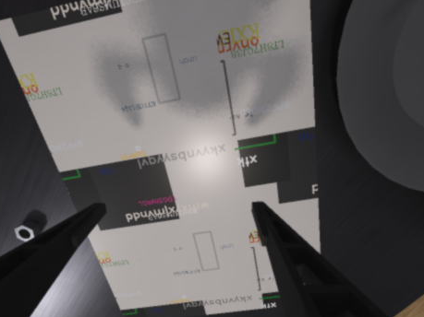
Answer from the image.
the nut at 25,232 range from camera: 21.4 cm
range to the spot at pixel 205,252: 22.2 cm
direct distance the nut at 25,232–the spot at pixel 205,252: 16.7 cm
nearer the camera, the spot at pixel 95,5 or the spot at pixel 421,235: The spot at pixel 95,5
the spot at pixel 241,223 / the spot at pixel 114,218 distance: 11.4 cm
shallower of the spot at pixel 114,218 and the spot at pixel 99,26: The spot at pixel 99,26
